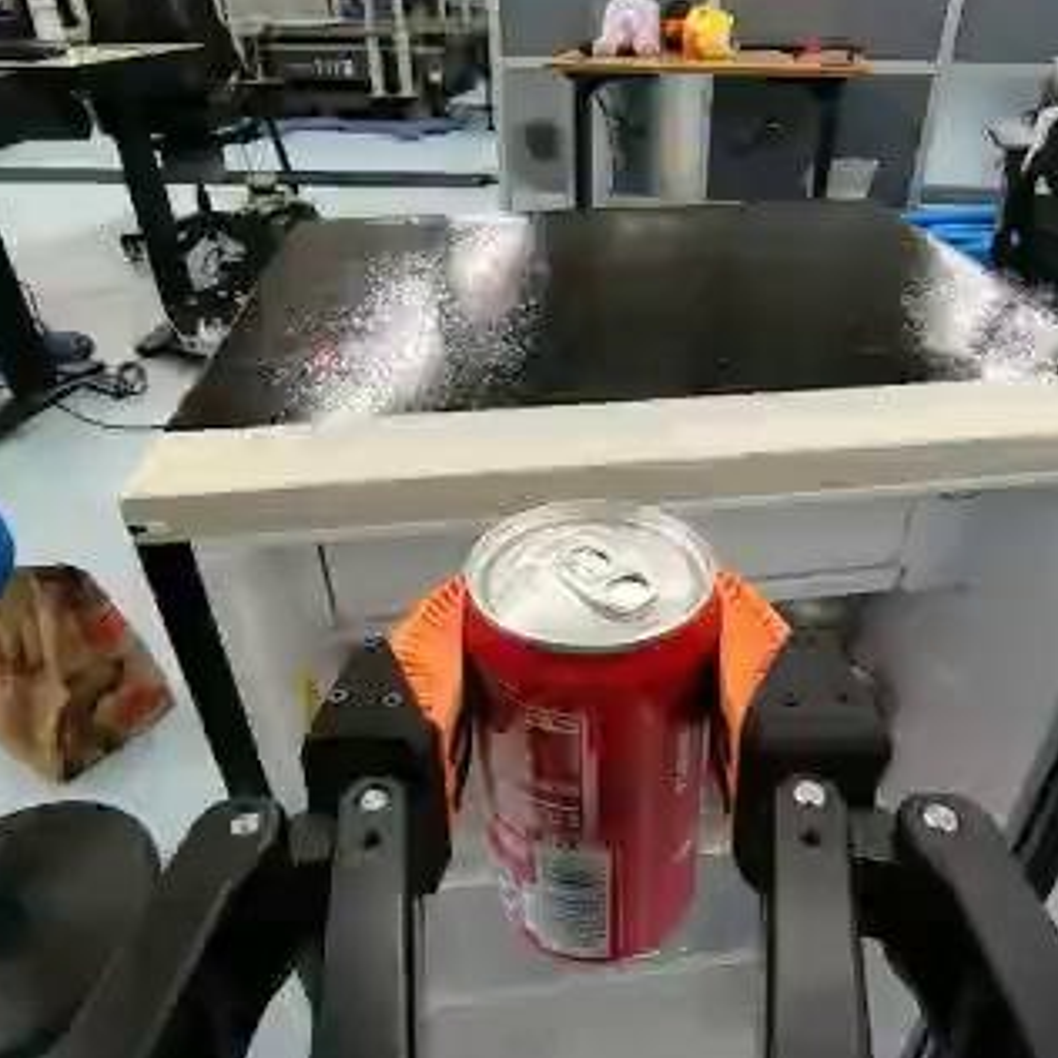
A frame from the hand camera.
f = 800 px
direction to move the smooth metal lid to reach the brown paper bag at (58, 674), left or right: left
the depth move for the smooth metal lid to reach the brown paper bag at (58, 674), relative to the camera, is farther
